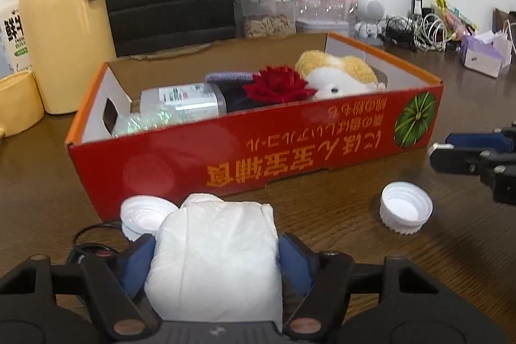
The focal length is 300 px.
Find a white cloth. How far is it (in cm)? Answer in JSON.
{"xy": [216, 259], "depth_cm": 13.0}
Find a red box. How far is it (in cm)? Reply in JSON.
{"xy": [261, 154], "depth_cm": 21.4}
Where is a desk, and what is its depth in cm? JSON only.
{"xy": [467, 252], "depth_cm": 15.5}
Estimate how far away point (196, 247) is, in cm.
13.5
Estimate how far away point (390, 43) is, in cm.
64.9
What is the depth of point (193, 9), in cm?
50.1
